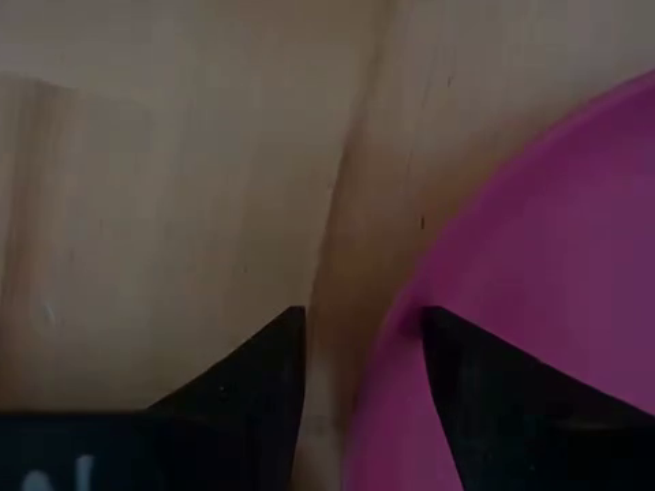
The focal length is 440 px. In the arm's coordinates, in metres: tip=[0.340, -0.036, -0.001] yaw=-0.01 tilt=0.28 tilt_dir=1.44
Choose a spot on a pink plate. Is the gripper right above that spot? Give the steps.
Pink plate: pixel (595, 258)
Where the gripper would land: (368, 321)
Gap right in the picture: about 0.057 m
Gap up in the picture: about 0.017 m
Picture right, in the arm's axes = (cos(yaw), sin(yaw)) = (cos(-0.01), sin(-0.01)) = (1.000, -0.010)
Picture up, in the arm's axes = (-sin(yaw), cos(yaw)) = (0.010, 1.000)
Move = gap right * picture right + gap up * picture up = 0.057 * (1.000, -0.010) + 0.017 * (0.010, 1.000) = (0.057, 0.016) m
New position = tip + move = (0.340, -0.036) + (0.057, 0.016) = (0.397, -0.020) m
Length of the move = sqrt(0.057^2 + 0.016^2) = 0.059 m
Lined up (within 0.02 m)? 0.059 >= 0.02, so no
